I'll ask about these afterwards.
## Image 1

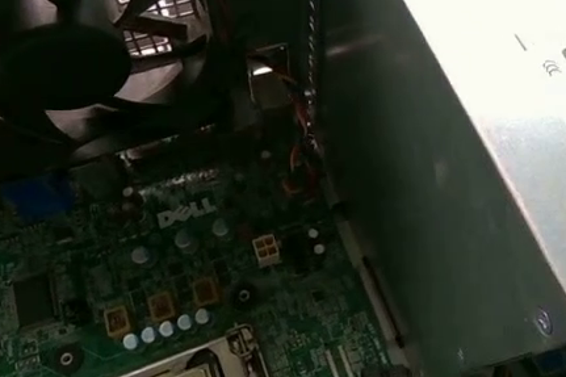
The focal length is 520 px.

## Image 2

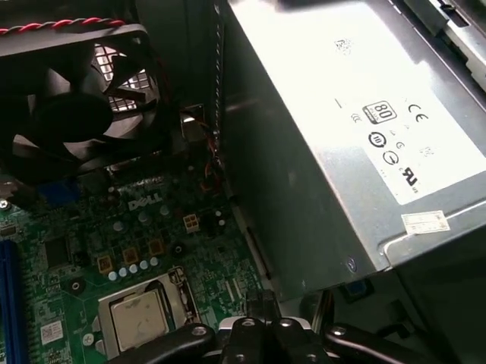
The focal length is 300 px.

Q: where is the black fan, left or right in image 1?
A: left
